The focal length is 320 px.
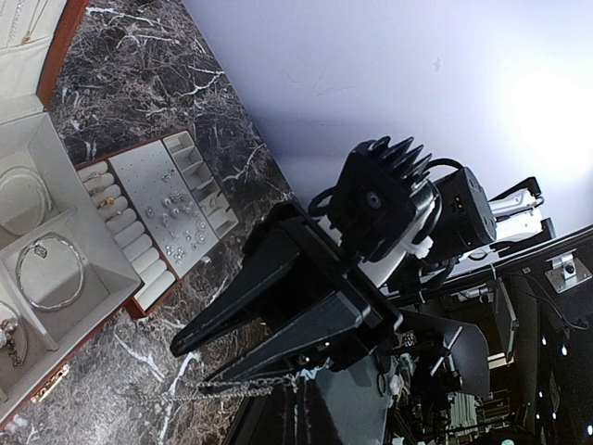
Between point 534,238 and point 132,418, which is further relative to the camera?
point 534,238

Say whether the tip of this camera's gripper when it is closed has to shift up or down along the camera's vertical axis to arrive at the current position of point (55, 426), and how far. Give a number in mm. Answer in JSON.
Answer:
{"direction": "down", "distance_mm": 107}

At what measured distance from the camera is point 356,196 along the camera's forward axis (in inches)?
5.35

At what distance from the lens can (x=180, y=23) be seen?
0.51 metres

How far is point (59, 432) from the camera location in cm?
17.0

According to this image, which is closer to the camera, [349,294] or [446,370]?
[349,294]

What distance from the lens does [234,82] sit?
67.0 centimetres

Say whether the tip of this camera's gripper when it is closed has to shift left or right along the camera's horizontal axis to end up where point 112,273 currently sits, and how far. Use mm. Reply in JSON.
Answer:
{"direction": "left", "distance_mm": 154}

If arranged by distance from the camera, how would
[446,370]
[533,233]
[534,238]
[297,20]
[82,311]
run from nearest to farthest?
1. [82,311]
2. [533,233]
3. [534,238]
4. [297,20]
5. [446,370]

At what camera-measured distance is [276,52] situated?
24.27 inches

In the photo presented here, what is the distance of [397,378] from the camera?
0.81 metres

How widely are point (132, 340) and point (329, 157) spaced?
0.55 meters

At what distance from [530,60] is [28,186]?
32.53 inches

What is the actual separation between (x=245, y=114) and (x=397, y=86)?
0.32 m

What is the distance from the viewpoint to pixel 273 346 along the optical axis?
0.13m

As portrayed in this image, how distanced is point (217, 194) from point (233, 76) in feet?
1.25

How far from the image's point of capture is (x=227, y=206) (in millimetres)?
433

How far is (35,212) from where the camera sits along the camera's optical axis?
21.5 cm

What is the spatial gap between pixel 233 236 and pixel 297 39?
17.32 inches

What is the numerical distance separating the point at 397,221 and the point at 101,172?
0.28 m

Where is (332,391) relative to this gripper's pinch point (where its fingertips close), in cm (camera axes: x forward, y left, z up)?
(44.4, -7.9, -26.0)

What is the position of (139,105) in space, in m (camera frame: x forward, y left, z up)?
(0.371, 0.198, 0.157)

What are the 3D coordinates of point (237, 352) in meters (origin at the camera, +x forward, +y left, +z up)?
(0.383, 0.066, -0.166)

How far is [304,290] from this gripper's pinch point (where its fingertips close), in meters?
0.09

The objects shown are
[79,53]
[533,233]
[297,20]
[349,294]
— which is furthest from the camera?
[297,20]

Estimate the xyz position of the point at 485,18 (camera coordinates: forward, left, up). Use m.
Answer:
(0.457, -0.394, 0.410)

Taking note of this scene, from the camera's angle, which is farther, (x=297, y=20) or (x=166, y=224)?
(x=297, y=20)
